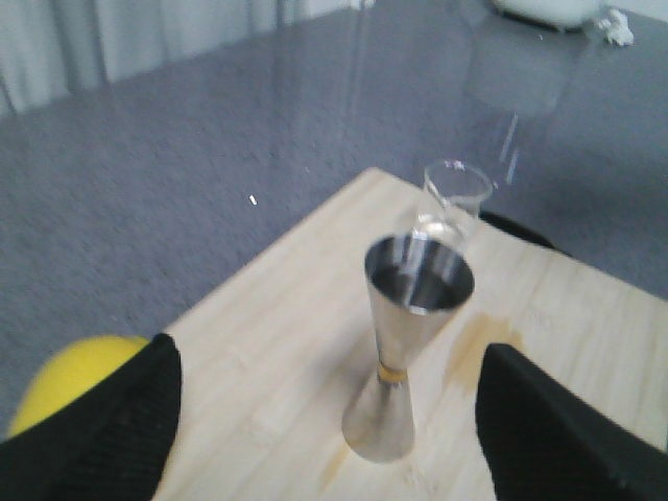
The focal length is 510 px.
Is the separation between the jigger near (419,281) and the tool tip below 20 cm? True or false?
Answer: True.
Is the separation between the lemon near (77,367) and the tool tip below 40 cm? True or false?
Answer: True.
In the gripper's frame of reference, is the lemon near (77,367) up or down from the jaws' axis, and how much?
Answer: 5.8 cm down.
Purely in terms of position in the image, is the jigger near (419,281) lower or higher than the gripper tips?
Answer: Higher.
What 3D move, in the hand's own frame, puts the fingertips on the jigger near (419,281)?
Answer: 4.0 cm to the right, 3.2 cm down, 11.3 cm forward.
